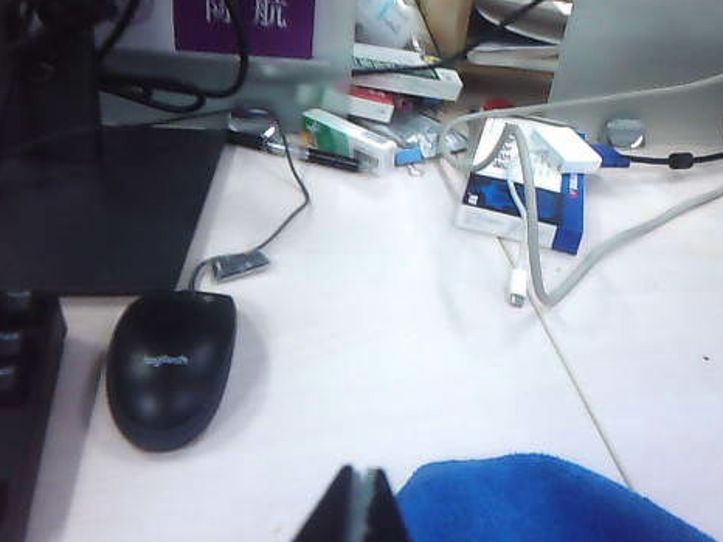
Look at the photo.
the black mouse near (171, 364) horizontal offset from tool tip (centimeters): 12.1 left
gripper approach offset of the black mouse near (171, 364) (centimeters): 19.9
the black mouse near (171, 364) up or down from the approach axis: down
